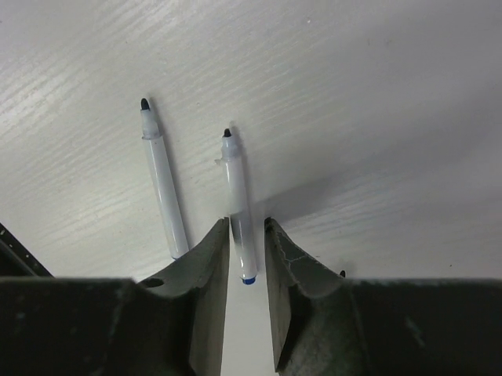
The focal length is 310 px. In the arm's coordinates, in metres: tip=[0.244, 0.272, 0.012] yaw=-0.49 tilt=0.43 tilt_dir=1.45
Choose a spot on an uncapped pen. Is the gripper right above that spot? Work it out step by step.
Uncapped pen: pixel (238, 199)
Where the gripper would land: (247, 223)
Error right in the picture ~ -0.003 m
Error up in the picture ~ 0.013 m
Picture right, in the arm's axes = (cos(yaw), sin(yaw)) = (cos(-0.49), sin(-0.49)) = (0.882, -0.471)
Picture up, in the arm's axes = (-sin(yaw), cos(yaw)) = (0.471, 0.882)
Move = error right * picture right + error up * picture up = -0.003 * (0.882, -0.471) + 0.013 * (0.471, 0.882) = (0.003, 0.013) m
Goal = tip + move = (0.244, 0.272) + (0.003, 0.013) = (0.247, 0.285) m
Distance to move = sqrt(0.003**2 + 0.013**2) = 0.013 m
Lined up (within 0.02 m)? 0.013 < 0.02, so yes
